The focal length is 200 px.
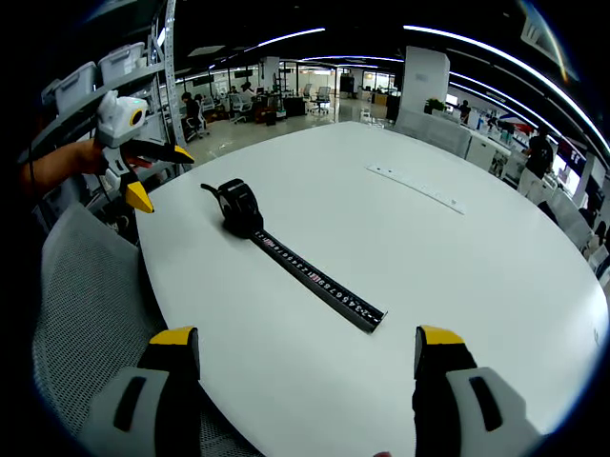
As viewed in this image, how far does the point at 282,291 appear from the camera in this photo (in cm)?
25.7

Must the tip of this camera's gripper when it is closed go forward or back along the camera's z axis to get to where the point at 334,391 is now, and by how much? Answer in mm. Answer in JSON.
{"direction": "forward", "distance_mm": 38}

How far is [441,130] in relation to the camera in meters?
0.792

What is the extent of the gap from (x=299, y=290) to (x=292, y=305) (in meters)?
0.023

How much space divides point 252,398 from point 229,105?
20.135ft

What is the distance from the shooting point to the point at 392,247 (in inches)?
12.39

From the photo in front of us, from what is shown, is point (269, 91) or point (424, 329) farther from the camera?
point (269, 91)

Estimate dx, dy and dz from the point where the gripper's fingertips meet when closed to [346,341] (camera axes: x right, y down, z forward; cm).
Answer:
(4.0, 6.1, 8.1)

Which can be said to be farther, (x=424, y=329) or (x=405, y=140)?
(x=405, y=140)

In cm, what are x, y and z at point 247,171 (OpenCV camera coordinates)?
(-17.0, -17.6, 52.4)

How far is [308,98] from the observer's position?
15.852ft

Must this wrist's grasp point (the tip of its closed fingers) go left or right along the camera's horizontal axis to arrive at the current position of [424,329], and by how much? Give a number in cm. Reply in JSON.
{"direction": "right", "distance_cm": 6.0}

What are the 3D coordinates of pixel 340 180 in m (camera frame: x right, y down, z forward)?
(0.079, -0.134, 0.478)

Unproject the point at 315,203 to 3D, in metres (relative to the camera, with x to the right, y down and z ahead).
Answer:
(0.015, -0.064, 0.404)

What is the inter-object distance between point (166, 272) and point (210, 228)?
4.71 inches

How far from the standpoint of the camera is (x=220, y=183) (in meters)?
0.482

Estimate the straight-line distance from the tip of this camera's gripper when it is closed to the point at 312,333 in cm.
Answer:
10.4

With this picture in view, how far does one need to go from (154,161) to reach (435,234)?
20.74 inches

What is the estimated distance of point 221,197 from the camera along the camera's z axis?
0.310m

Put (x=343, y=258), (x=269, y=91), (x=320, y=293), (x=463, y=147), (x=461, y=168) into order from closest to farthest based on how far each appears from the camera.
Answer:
(x=320, y=293)
(x=343, y=258)
(x=461, y=168)
(x=463, y=147)
(x=269, y=91)

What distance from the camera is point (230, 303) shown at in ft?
0.795

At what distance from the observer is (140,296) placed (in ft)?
0.821

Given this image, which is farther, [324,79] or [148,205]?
[324,79]

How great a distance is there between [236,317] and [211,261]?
11.2 centimetres

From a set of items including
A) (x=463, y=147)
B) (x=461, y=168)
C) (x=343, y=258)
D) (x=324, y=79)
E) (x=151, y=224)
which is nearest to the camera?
(x=343, y=258)

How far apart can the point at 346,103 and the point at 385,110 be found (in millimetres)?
1194

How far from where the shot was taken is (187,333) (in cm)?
8.5
